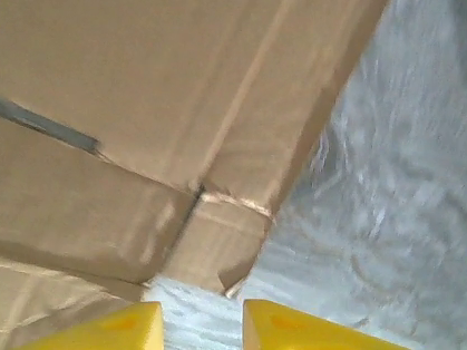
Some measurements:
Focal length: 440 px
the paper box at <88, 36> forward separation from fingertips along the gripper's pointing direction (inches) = 4
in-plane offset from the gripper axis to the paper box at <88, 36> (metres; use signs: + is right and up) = [-0.04, 0.04]
